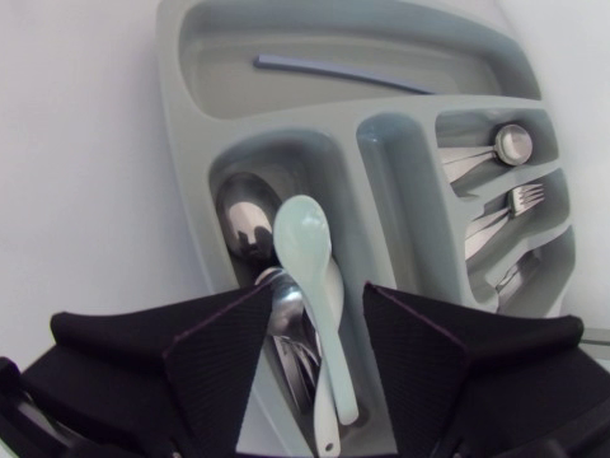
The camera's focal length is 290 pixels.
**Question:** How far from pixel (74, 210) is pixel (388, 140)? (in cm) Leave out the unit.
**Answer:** 16.9

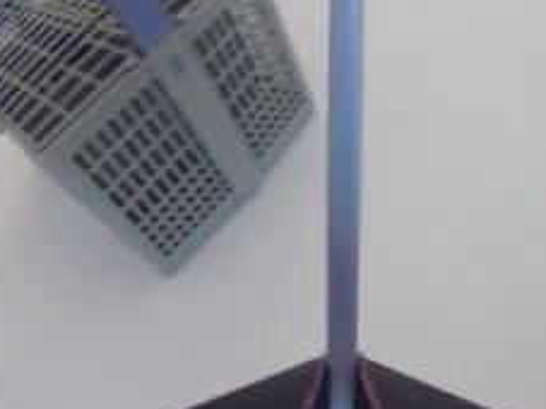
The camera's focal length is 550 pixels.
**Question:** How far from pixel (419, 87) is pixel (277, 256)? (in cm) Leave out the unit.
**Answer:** 13.9

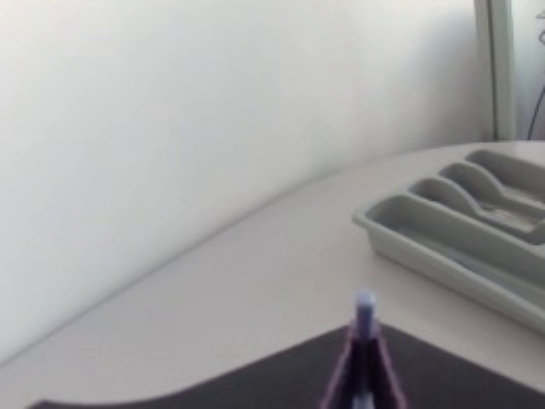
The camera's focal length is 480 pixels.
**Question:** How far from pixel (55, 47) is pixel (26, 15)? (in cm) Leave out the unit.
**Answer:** 6.4

